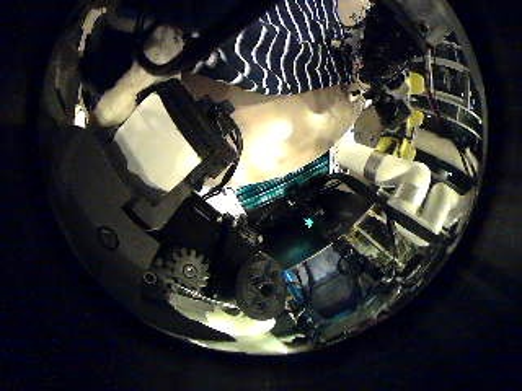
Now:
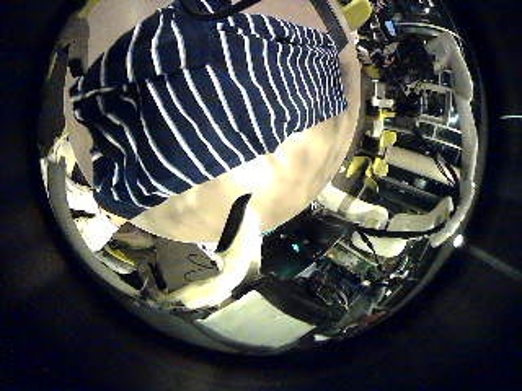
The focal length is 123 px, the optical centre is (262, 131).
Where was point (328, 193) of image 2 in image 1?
[351, 150]
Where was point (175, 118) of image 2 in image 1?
moved
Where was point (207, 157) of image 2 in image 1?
moved
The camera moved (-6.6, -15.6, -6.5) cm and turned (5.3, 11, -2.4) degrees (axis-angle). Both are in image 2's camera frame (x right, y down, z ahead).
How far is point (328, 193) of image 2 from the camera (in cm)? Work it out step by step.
Same point in image 1: (351, 150)
Lens distortion: too large to triangulate
Depth ≈ 44.3 cm
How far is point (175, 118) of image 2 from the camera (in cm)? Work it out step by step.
Same point in image 1: it moved, so can't triangulate
Depth ≈ 12.3 cm
